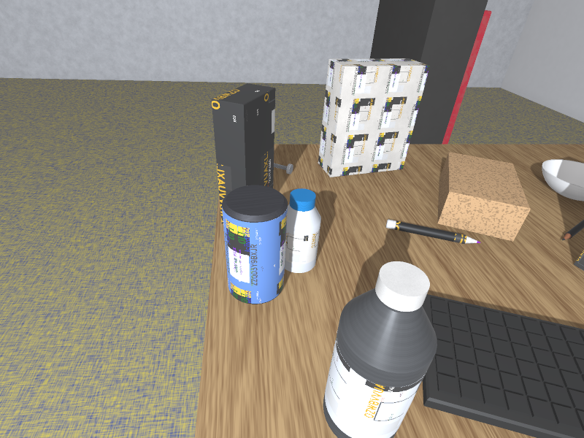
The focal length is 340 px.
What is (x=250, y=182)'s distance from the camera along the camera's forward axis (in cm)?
46.5

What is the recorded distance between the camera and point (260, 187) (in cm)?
36.1

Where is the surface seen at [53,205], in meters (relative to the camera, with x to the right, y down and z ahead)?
(-1.145, -0.065, 1.638)

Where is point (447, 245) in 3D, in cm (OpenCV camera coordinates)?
(22.6, 3.9, 49.5)

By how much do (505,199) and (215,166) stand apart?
5.790ft

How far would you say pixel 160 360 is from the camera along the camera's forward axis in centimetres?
101.4

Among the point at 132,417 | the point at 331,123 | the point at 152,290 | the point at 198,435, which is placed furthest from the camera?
the point at 152,290

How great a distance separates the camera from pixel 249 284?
365 millimetres

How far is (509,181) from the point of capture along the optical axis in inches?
21.40

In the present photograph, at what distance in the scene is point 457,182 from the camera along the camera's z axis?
0.530 m

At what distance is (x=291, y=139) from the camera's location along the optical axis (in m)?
2.466

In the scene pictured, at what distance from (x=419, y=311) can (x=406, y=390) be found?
2.17 inches

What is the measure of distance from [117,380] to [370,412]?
0.958 meters

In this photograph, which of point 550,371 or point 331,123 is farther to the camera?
point 331,123

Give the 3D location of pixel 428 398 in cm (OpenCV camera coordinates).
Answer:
(11.8, 15.6, 29.6)

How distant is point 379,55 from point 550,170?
174.5 cm

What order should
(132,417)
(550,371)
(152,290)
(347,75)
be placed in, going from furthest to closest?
(152,290) > (132,417) > (347,75) > (550,371)

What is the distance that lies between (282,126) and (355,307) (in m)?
2.571

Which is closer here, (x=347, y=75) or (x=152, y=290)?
(x=347, y=75)

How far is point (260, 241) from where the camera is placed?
13.05 inches

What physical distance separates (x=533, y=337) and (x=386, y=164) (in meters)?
0.402

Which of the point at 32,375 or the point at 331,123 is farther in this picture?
the point at 32,375

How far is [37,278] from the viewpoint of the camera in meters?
1.253
